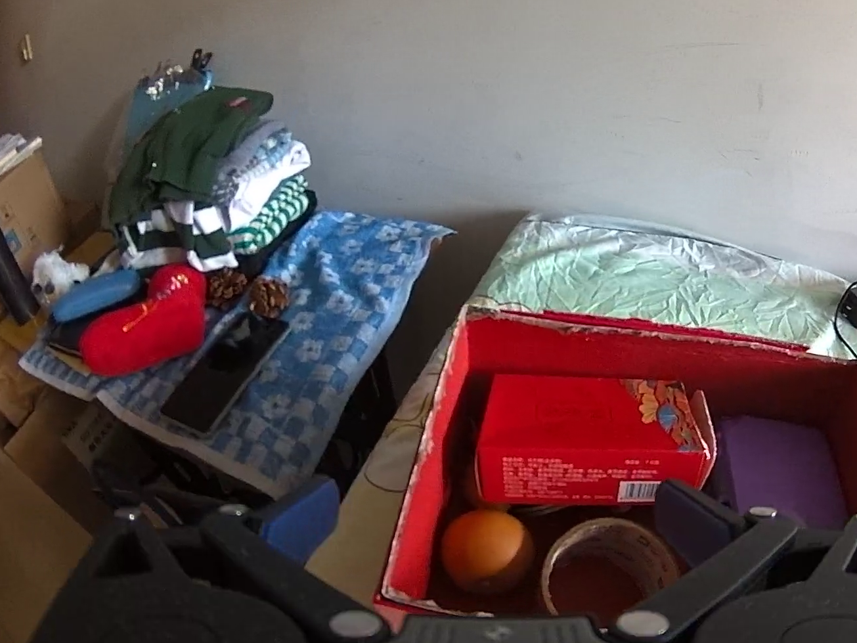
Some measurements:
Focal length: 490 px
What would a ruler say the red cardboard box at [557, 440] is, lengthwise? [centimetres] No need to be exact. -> roughly 13 centimetres
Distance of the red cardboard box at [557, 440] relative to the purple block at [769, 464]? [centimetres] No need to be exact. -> roughly 16 centimetres
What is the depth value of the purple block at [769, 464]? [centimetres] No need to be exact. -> roughly 30 centimetres
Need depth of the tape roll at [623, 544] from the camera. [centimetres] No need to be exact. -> roughly 29 centimetres
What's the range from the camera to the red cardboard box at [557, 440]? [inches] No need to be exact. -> roughly 11 inches
